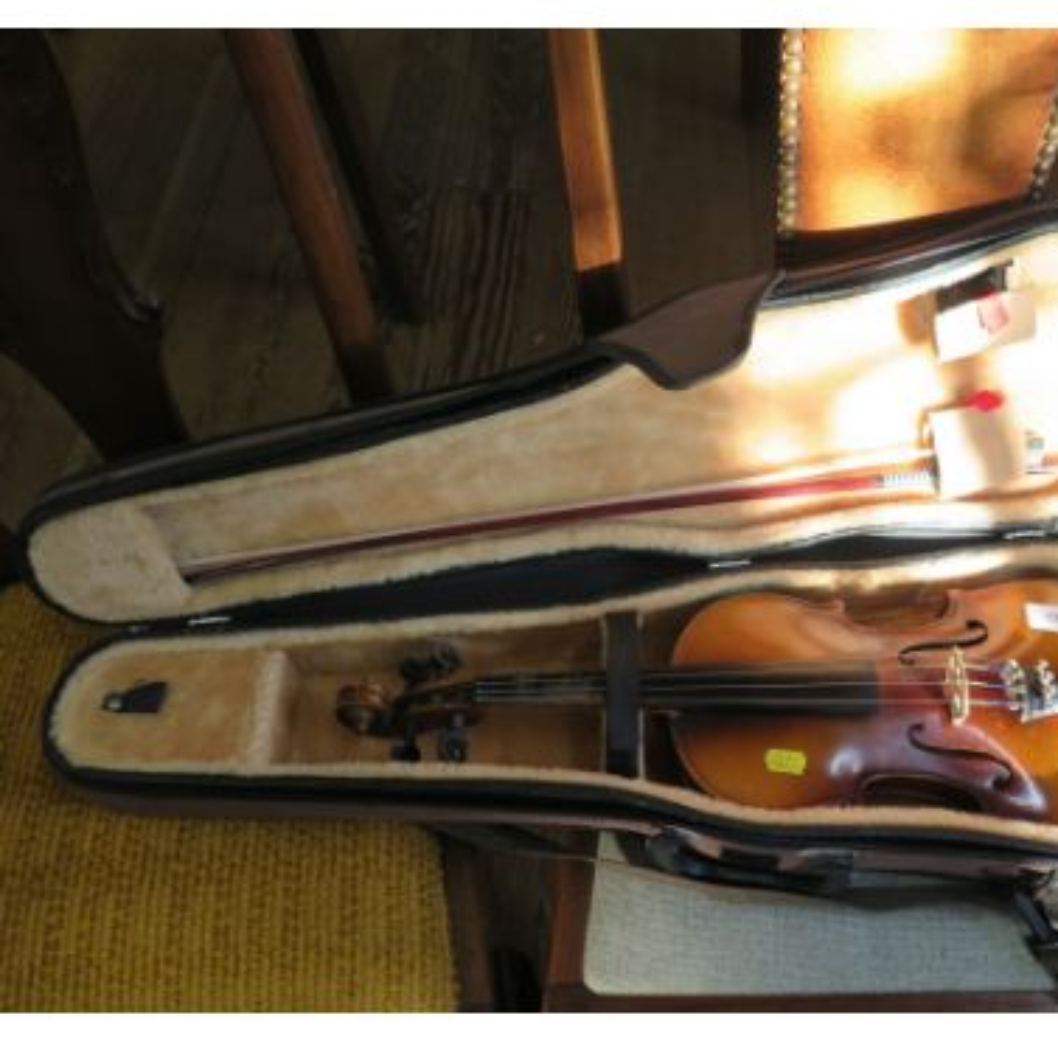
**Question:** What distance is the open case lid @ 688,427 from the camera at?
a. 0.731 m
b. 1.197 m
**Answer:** b

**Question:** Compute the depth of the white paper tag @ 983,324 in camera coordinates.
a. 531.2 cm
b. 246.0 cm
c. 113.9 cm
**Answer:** c

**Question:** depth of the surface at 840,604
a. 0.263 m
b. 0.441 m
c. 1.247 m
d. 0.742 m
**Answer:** c

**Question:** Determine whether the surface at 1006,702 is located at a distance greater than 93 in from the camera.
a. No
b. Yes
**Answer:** a

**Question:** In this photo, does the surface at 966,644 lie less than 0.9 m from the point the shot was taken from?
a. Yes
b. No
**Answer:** b

